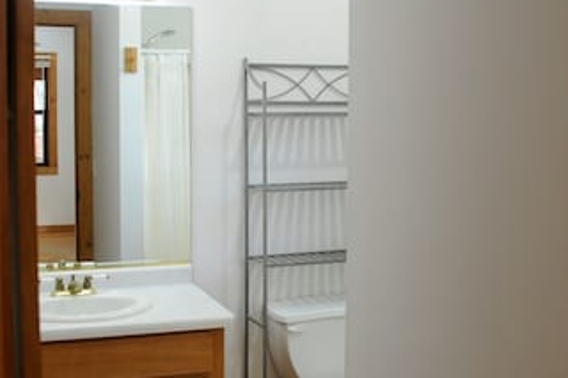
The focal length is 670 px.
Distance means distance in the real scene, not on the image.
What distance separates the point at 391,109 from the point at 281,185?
1.58 m

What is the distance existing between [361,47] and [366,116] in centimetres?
18

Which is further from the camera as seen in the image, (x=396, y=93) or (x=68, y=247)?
(x=68, y=247)

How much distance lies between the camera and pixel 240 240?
10.2 ft

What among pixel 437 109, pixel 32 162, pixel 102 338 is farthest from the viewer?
pixel 102 338

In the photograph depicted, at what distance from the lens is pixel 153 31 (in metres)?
2.89

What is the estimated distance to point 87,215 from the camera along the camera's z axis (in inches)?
113

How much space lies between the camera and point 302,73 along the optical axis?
316 centimetres

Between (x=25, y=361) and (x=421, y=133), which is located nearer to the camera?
(x=25, y=361)

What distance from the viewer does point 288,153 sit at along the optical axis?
3174mm

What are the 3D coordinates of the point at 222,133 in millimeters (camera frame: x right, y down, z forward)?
(-279, -252, 3045)

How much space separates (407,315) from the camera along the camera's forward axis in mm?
1569

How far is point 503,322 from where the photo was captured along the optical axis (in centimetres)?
130

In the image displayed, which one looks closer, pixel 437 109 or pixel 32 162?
pixel 32 162

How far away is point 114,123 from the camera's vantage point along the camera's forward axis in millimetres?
2879

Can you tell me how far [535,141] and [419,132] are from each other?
32cm

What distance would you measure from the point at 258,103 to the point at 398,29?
1579 millimetres

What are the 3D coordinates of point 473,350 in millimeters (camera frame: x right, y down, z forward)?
(379, 323, 1374)

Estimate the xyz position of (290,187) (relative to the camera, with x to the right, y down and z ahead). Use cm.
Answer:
(3, -1, 311)

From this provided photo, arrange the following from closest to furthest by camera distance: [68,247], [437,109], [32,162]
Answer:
[32,162]
[437,109]
[68,247]

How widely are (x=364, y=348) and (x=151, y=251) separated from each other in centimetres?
144

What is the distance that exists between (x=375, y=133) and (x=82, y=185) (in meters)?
1.63

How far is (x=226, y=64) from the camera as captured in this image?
9.93ft
